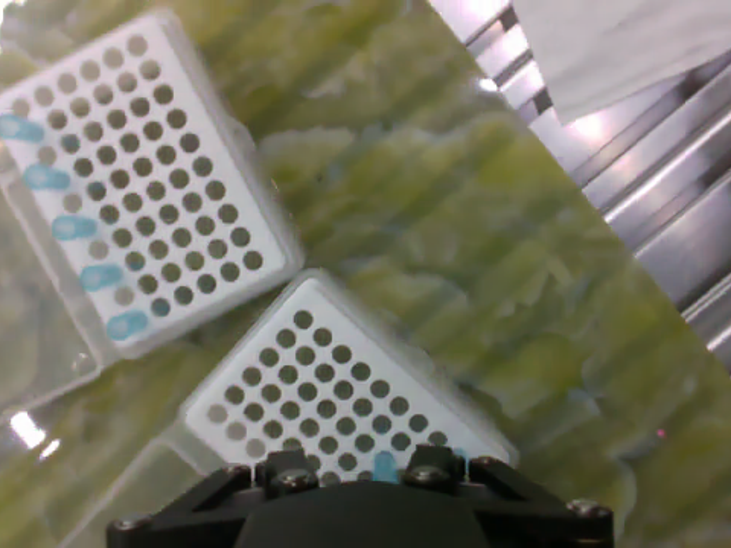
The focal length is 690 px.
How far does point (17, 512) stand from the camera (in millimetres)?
347

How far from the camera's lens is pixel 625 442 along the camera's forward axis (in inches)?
13.29

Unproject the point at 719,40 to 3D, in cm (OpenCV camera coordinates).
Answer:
(16.6, -11.0, 32.1)

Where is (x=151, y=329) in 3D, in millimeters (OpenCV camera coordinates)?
(-86, 22, 278)

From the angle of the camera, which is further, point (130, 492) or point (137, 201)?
point (130, 492)

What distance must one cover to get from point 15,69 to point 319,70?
0.143 meters

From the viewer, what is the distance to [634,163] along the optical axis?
328 mm

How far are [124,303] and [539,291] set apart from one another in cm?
18.9

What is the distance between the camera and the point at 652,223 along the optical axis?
0.330m

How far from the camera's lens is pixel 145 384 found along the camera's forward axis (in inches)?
13.40

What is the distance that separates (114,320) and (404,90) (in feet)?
0.544

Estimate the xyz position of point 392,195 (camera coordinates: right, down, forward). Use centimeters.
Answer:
(1.3, -3.8, 32.9)

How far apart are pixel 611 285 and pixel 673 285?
0.101 feet

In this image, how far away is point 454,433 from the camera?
26.9 cm

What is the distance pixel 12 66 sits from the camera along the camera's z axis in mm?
327

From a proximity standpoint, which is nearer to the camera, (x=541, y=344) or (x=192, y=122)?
(x=192, y=122)

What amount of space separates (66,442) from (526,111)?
27.6 centimetres

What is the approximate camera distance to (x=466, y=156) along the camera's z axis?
32.7 centimetres

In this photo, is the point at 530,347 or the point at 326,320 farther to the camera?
the point at 530,347

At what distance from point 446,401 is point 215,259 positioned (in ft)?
0.356

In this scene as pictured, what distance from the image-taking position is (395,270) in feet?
1.090
